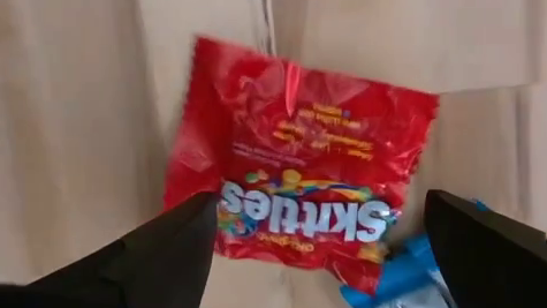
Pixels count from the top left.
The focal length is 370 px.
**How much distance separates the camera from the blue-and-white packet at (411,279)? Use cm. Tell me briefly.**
12.6 centimeters.

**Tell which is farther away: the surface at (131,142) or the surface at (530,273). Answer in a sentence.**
The farther one is the surface at (131,142).

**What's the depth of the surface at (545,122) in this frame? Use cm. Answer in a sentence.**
I'd estimate 12.2 centimeters.

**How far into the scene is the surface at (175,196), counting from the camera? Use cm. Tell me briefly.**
Approximately 13.1 centimeters.

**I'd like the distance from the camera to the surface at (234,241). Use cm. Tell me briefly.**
13.1 centimeters from the camera.

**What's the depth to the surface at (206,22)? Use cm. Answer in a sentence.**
It's 12.3 centimeters away.

